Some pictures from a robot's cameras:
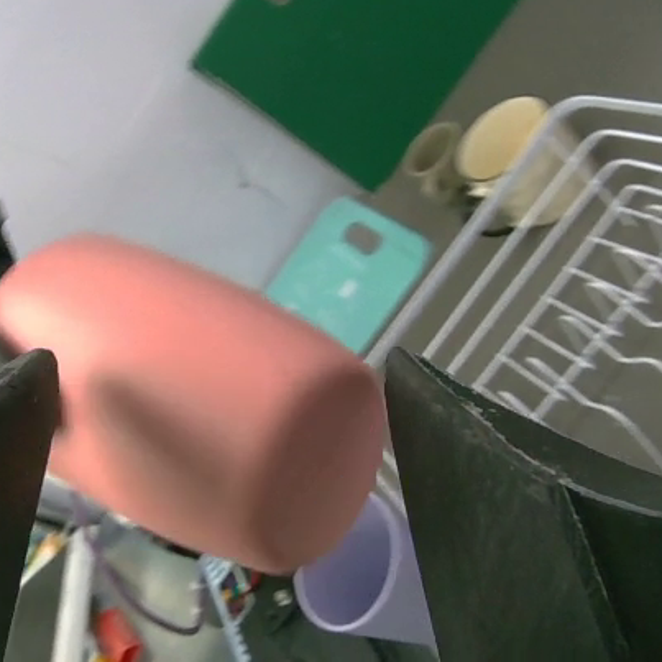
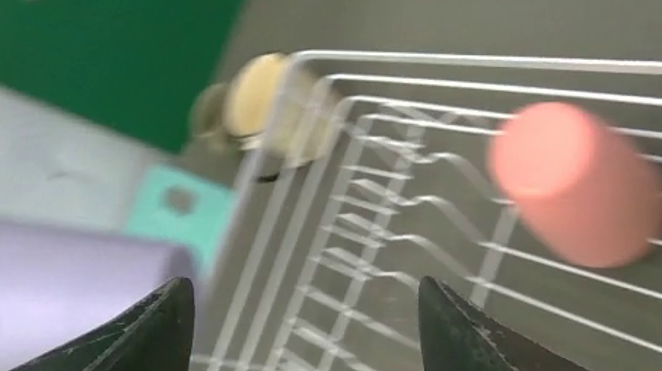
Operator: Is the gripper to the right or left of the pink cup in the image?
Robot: Left.
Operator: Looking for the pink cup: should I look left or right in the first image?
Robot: Left.
